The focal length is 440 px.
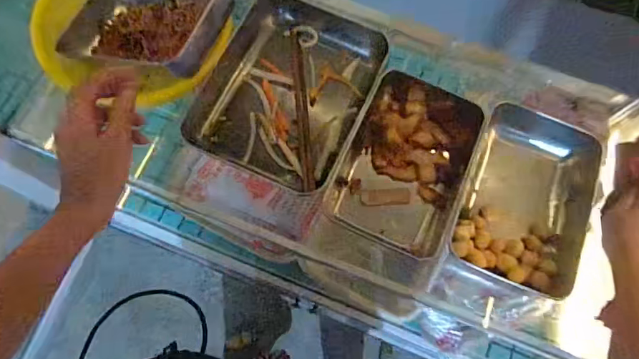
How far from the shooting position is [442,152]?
59.2cm

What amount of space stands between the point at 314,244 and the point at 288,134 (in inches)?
9.39

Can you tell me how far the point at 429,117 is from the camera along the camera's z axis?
583 millimetres

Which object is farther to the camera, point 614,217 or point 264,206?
point 264,206

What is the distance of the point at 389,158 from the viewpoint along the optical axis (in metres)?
0.570

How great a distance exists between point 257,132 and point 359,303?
1.278 ft

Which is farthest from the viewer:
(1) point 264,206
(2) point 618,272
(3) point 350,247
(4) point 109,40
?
(1) point 264,206

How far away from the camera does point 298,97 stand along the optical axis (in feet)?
1.973

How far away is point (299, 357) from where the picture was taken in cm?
126.2

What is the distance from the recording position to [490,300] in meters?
0.745

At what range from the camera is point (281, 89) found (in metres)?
0.602

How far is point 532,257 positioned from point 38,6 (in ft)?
2.163

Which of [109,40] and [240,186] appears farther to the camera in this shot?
[240,186]

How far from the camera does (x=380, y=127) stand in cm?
57.1

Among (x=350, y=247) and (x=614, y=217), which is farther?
(x=350, y=247)

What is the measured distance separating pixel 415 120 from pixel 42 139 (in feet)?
1.691

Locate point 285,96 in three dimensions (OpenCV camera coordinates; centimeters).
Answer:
(-4.6, -11.2, 60.0)

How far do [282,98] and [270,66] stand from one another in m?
0.049

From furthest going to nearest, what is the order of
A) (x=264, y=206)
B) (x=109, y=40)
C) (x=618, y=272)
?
(x=264, y=206)
(x=109, y=40)
(x=618, y=272)

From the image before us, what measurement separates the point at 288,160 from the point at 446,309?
1.338 feet

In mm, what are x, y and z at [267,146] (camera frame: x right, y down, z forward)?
(-67, -43, 574)

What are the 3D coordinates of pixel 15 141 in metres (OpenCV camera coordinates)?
(-0.402, -0.051, 0.586)

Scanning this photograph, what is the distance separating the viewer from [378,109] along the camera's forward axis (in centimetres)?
58.0
